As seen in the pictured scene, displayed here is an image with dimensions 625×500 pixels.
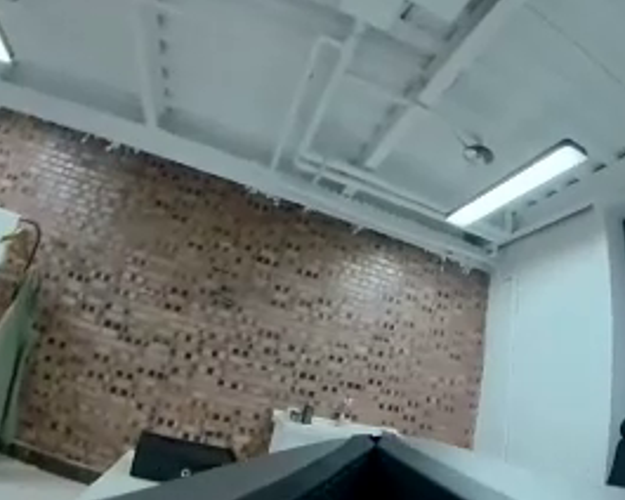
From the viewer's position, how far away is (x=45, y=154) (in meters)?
2.619

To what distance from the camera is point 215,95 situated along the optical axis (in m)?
2.717

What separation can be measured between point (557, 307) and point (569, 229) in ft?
2.231

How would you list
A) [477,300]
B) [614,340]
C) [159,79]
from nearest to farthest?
1. [614,340]
2. [159,79]
3. [477,300]

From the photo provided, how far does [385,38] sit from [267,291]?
1.938 metres

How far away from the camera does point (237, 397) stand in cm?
246.1

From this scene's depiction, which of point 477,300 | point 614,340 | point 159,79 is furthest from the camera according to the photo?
point 477,300

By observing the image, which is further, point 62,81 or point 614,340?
point 62,81

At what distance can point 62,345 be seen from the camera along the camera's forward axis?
2.270 m

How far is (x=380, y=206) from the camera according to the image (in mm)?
3266

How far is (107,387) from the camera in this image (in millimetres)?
2266

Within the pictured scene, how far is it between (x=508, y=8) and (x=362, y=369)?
2.599 metres

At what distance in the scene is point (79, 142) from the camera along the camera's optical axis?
2.721 metres

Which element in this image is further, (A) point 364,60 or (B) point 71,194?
(B) point 71,194

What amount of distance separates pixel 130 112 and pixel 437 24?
2.556 metres

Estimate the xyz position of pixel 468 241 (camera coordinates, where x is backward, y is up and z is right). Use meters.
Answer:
(-3.428, 0.097, 1.596)

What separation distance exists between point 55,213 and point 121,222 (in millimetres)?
543

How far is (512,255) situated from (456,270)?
581 mm

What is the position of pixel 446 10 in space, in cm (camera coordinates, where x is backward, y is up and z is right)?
(-130.7, 104.7, 54.5)

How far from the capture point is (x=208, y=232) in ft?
9.156

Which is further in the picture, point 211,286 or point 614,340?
point 211,286

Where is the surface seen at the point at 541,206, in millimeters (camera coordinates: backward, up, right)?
(-2755, 415, 2019)

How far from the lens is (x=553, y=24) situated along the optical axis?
141.8 cm
